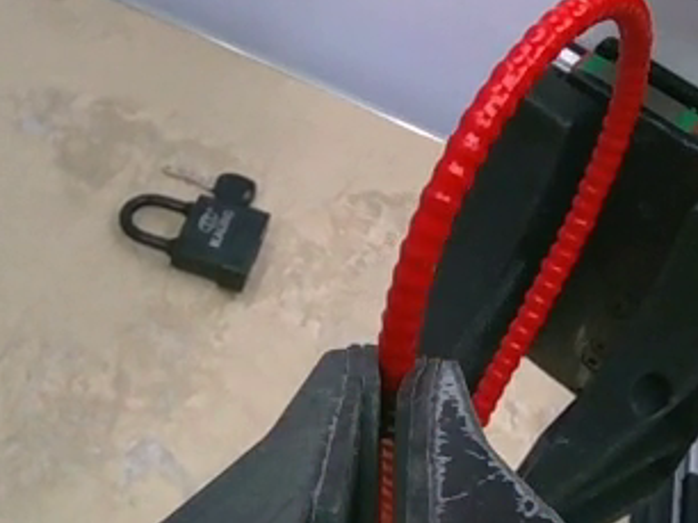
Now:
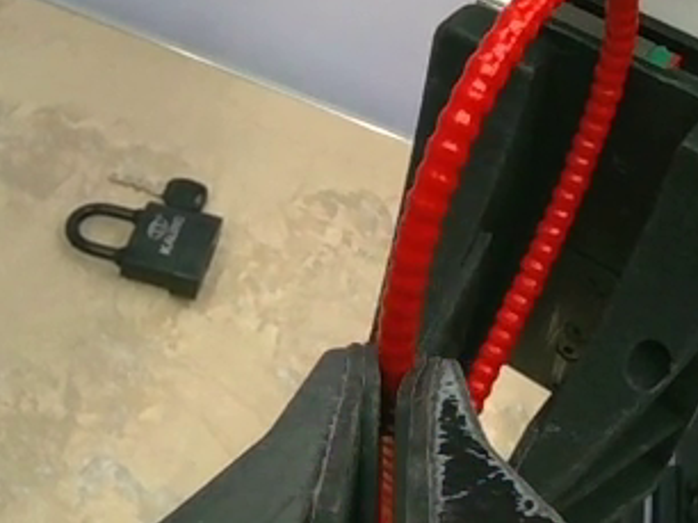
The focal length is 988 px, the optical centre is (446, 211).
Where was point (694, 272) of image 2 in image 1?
moved
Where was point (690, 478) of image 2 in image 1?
out of view
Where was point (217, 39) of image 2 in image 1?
[269, 38]
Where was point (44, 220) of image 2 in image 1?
[99, 208]
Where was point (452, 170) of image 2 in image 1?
moved
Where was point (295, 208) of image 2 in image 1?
[340, 207]
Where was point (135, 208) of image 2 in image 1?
[187, 201]
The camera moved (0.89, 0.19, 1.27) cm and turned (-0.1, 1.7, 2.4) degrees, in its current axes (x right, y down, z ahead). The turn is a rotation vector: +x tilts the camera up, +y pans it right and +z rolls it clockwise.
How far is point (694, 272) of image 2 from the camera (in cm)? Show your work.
In image 1: it moved, so can't triangulate
Depth by eye ≈ 17.2 cm
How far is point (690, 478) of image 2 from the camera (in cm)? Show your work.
In image 1: out of view, so can't triangulate
Depth by eye ≈ 61.3 cm
